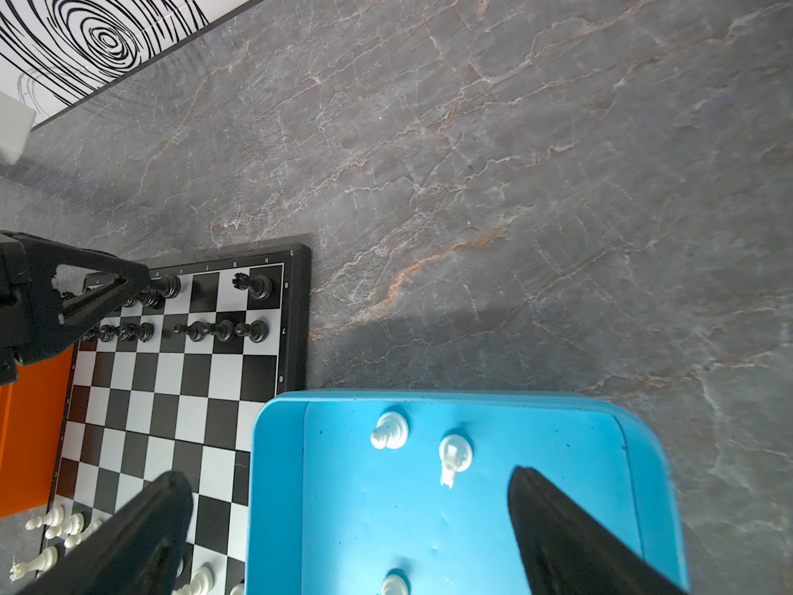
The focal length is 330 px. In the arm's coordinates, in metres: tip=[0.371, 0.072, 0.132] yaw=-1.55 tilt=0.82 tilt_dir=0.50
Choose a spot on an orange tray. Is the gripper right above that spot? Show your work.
Orange tray: pixel (9, 416)
Where the gripper would land: (433, 430)
Gap right in the picture ≈ -0.387 m
Gap up in the picture ≈ -0.001 m
Picture right, in the arm's axes = (cos(yaw), sin(yaw)) = (cos(-1.55), sin(-1.55)) = (0.021, -1.000)
Picture up, in the arm's axes = (-sin(yaw), cos(yaw)) = (1.000, 0.021)
Move = gap right × picture right + gap up × picture up = -0.387 × (0.021, -1.000) + (-0.001) × (1.000, 0.021) = (-0.009, 0.387) m
New position = tip + move = (0.371, 0.072) + (-0.009, 0.387) = (0.362, 0.459) m
Distance to move = √((-0.009)² + 0.387²) = 0.387 m
Lined up (within 0.02 m)? 0.387 ≥ 0.02, so no
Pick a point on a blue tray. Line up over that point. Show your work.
Blue tray: pixel (356, 513)
Where the gripper would land: (433, 430)
Gap right in the picture ≈ -0.051 m
Gap up in the picture ≈ -0.048 m
Picture right, in the arm's axes = (cos(yaw), sin(yaw)) = (cos(-1.55), sin(-1.55)) = (0.021, -1.000)
Picture up, in the arm's axes = (-sin(yaw), cos(yaw)) = (1.000, 0.021)
Move = gap right × picture right + gap up × picture up = -0.051 × (0.021, -1.000) + (-0.048) × (1.000, 0.021) = (-0.049, 0.050) m
New position = tip + move = (0.371, 0.072) + (-0.049, 0.050) = (0.322, 0.122) m
Distance to move = √((-0.049)² + 0.050²) = 0.070 m
Lined up before the move (within 0.02 m)? 0.070 ≥ 0.02, so no
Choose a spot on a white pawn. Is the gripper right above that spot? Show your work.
White pawn: pixel (56, 515)
Where the gripper would land: (433, 430)
Gap right in the picture ≈ -0.346 m
Gap up in the picture ≈ -0.084 m
Picture right, in the arm's axes = (cos(yaw), sin(yaw)) = (cos(-1.55), sin(-1.55)) = (0.021, -1.000)
Picture up, in the arm's axes = (-sin(yaw), cos(yaw)) = (1.000, 0.021)
Move = gap right × picture right + gap up × picture up = -0.346 × (0.021, -1.000) + (-0.084) × (1.000, 0.021) = (-0.091, 0.344) m
New position = tip + move = (0.371, 0.072) + (-0.091, 0.344) = (0.280, 0.416) m
Distance to move = √((-0.091)² + 0.344²) = 0.356 m
Lined up (within 0.02 m)? 0.356 ≥ 0.02, so no
